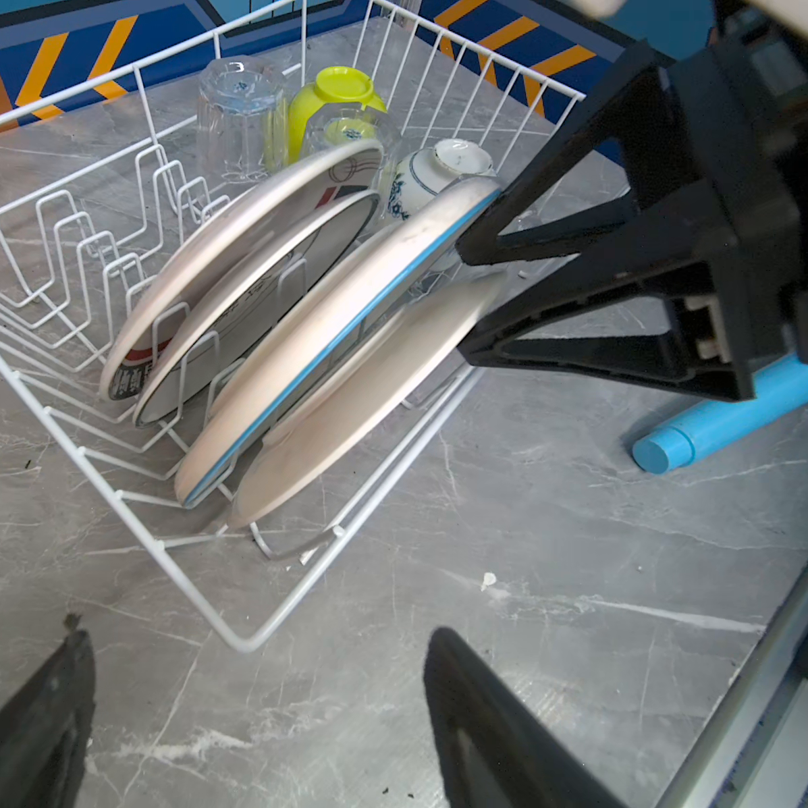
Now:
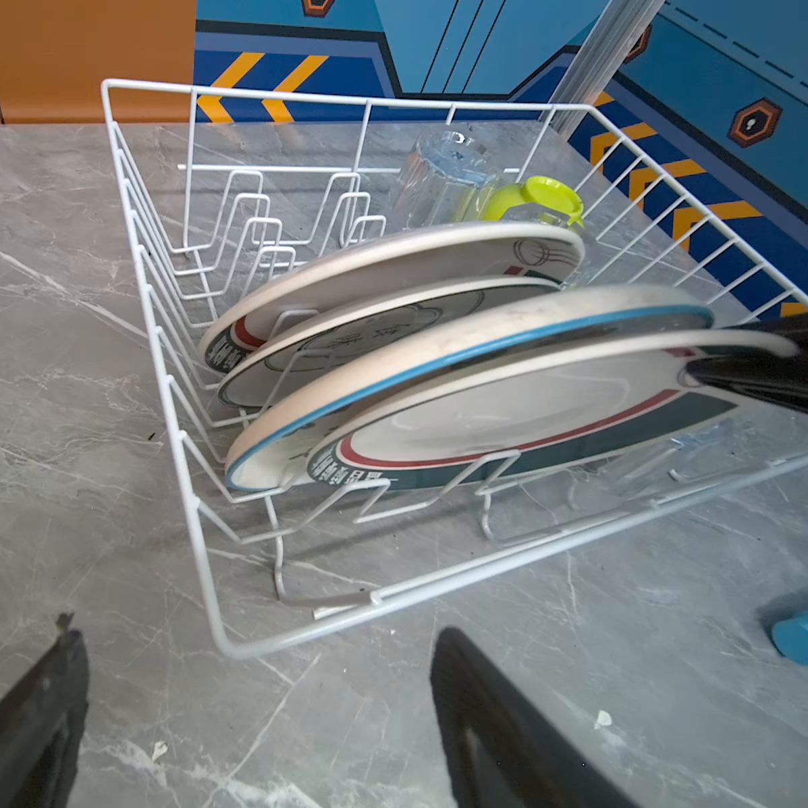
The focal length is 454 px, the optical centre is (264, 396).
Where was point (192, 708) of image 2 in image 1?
[110, 698]
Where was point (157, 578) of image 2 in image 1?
[57, 595]
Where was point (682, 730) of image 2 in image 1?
[560, 564]
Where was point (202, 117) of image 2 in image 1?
[28, 118]
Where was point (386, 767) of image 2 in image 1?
[297, 687]
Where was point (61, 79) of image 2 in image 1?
out of view
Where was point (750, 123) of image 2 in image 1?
out of view
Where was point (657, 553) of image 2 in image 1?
[527, 415]
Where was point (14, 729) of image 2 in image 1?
on the gripper
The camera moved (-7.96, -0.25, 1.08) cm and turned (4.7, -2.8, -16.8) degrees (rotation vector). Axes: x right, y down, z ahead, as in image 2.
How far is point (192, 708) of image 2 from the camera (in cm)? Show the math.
In image 1: (110, 698)
Lens distortion: small, but non-square pixels can throw off triangulation
Estimated depth ≈ 22.8 cm
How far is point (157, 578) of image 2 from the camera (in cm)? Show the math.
In image 1: (57, 595)
Lens distortion: small, but non-square pixels can throw off triangulation
Estimated depth ≈ 25.6 cm
